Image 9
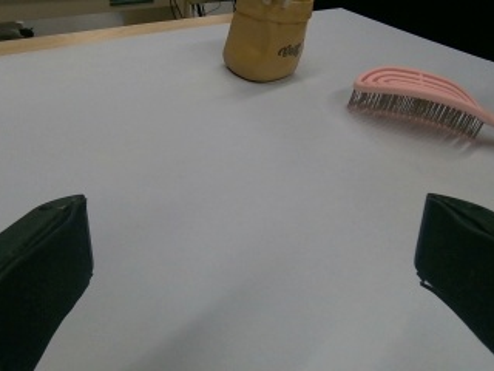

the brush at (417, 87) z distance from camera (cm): 31.8
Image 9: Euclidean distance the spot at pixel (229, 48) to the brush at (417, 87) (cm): 18.2
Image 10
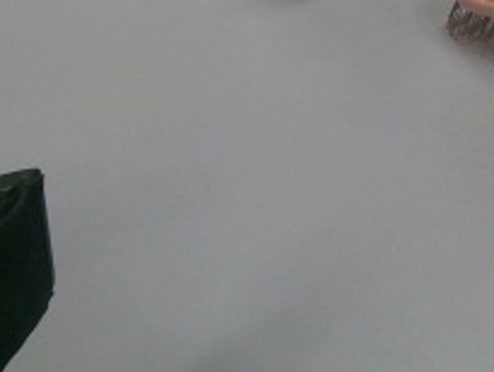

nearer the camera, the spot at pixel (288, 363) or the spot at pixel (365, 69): spot at pixel (288, 363)
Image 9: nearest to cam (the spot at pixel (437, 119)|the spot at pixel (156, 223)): spot at pixel (156, 223)
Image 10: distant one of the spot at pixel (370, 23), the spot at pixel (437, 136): spot at pixel (370, 23)
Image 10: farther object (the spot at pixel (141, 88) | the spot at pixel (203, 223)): spot at pixel (141, 88)
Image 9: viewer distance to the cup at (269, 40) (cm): 32.1
